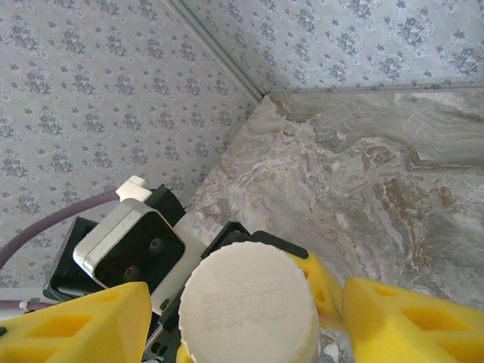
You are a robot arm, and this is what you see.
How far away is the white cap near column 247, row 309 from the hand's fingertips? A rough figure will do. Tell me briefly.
It measures 17 millimetres.
